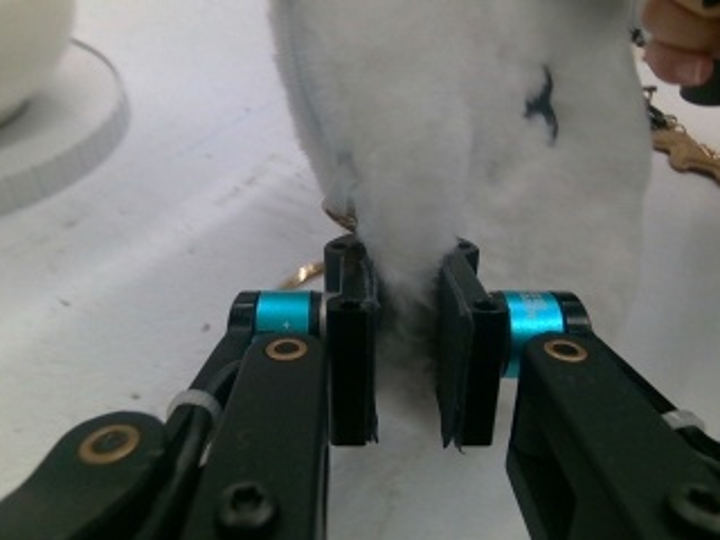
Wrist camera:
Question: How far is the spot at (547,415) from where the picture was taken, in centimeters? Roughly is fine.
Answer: The camera is 7cm from the spot at (547,415).

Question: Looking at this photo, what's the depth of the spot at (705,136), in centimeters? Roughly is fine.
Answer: Somewhere near 34cm.

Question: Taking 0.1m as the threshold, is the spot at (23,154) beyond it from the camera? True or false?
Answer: true

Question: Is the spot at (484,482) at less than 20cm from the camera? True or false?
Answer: true

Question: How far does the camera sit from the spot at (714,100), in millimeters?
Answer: Around 210mm.

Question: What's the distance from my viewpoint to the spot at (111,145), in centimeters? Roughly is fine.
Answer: I'd estimate 22cm.

